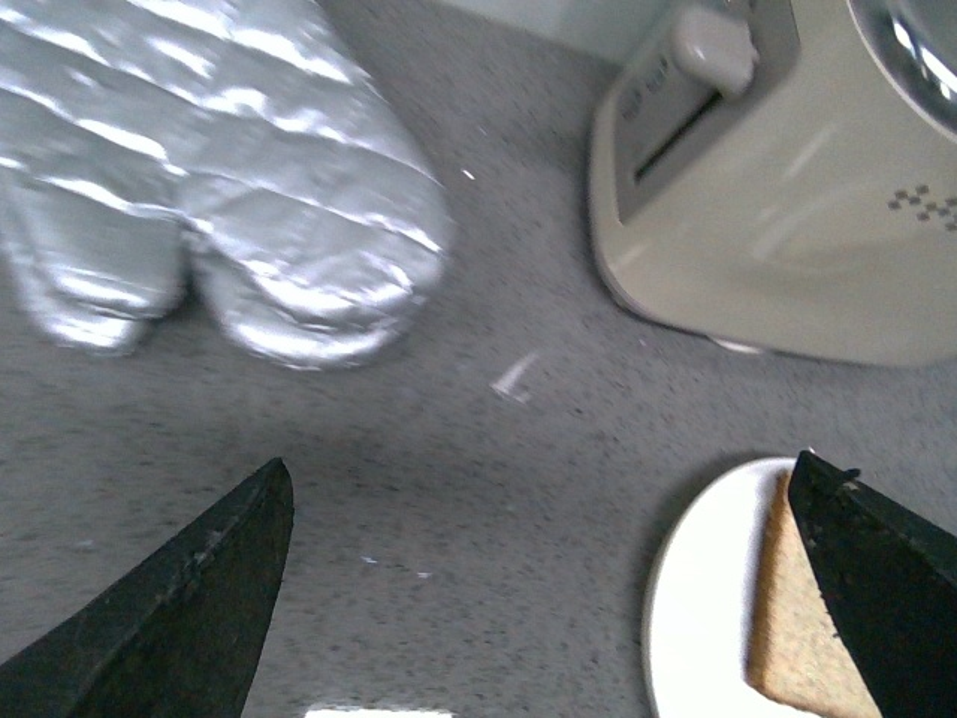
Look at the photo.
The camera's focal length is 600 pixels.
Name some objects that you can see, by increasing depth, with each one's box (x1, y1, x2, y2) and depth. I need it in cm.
silver oven mitt: [0, 0, 453, 368], 25.4 cm
white plate: [643, 458, 813, 718], 28.3 cm

